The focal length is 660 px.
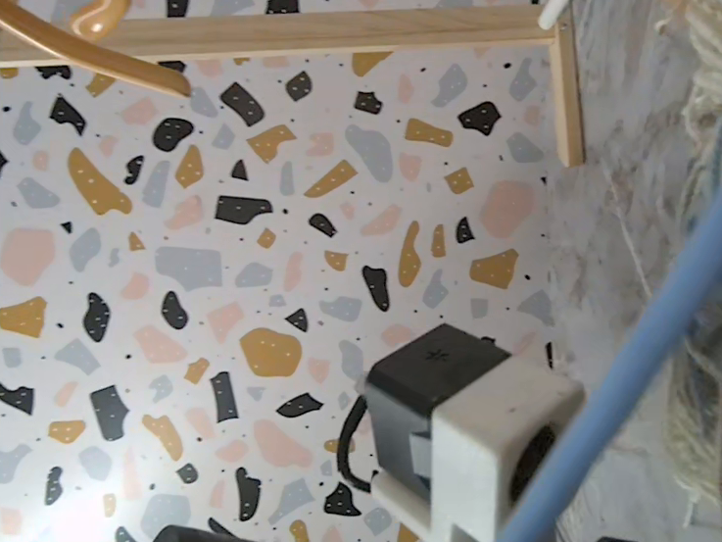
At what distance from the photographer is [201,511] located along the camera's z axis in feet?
2.511

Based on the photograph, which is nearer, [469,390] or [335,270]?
[469,390]

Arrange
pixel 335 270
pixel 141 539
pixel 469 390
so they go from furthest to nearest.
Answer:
1. pixel 141 539
2. pixel 335 270
3. pixel 469 390

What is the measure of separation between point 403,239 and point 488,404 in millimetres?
569

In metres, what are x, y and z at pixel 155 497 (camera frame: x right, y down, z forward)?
(-0.226, 0.237, 0.763)

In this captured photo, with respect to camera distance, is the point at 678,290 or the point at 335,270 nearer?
the point at 678,290

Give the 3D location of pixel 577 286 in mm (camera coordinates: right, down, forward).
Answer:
(191, 13, 560)

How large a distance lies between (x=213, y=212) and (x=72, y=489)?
332mm

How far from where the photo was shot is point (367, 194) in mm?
698

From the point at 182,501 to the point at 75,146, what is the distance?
374 mm

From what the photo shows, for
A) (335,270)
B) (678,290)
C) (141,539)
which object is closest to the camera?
(678,290)

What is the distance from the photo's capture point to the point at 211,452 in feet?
2.471

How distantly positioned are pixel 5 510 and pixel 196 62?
0.503 meters

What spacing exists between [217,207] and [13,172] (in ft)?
0.663

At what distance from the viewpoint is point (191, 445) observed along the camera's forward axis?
2.470 ft

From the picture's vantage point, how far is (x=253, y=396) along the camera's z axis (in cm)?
74.2

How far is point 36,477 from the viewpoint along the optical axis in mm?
762

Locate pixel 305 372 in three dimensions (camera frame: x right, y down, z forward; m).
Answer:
(-0.058, 0.105, 0.735)

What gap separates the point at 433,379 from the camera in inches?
5.87

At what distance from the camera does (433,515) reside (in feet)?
0.494

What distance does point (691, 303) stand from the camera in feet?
0.169

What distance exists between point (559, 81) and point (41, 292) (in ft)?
1.828
